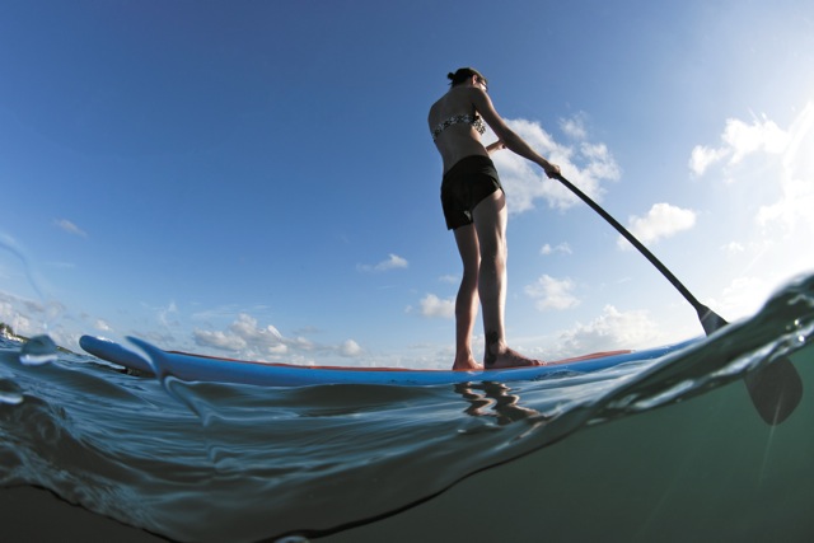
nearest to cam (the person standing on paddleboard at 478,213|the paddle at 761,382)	paddle
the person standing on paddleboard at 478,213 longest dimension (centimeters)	197
